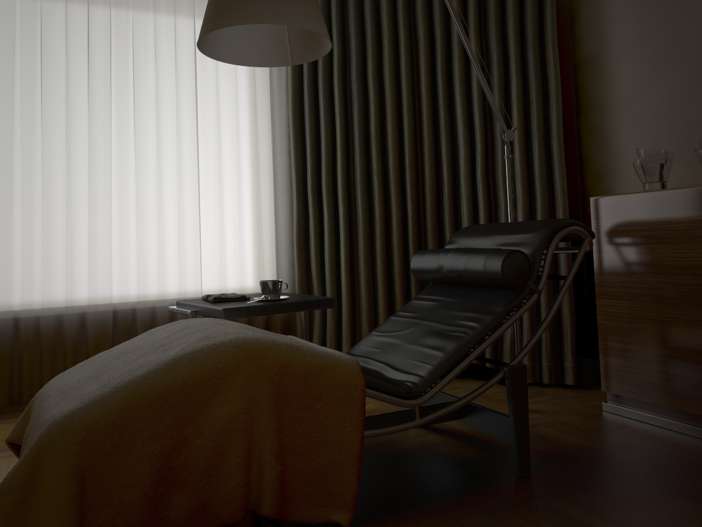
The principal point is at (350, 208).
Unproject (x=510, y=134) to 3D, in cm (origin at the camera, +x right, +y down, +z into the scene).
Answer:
(70, -32, 264)

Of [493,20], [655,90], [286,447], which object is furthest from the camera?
[493,20]

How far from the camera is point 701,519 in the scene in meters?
1.55

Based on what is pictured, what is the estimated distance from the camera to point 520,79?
310 centimetres

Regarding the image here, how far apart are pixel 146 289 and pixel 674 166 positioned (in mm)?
2633

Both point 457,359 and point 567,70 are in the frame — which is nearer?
point 457,359

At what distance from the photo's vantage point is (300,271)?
346 centimetres

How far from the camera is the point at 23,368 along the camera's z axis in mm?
2910

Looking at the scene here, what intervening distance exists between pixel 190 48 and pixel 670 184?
2.54m

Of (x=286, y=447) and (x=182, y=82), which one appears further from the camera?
(x=182, y=82)

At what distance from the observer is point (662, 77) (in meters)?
2.75

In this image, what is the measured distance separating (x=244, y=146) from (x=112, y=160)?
0.71 metres

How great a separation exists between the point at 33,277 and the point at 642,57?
311cm

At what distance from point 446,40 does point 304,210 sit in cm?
123

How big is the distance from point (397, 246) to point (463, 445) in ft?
4.20

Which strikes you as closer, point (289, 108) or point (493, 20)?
point (493, 20)

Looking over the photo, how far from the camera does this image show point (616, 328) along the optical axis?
2459 millimetres

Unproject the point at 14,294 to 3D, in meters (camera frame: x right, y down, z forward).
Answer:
(-1.64, 0.42, 2.95)

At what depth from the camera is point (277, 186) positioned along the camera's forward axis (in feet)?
11.6

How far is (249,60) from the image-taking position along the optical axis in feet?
7.37

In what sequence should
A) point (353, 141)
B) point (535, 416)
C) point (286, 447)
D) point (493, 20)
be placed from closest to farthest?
point (286, 447) < point (535, 416) < point (493, 20) < point (353, 141)

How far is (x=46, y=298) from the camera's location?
9.71 feet

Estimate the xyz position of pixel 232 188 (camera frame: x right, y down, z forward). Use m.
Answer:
(-0.68, -0.12, 3.44)
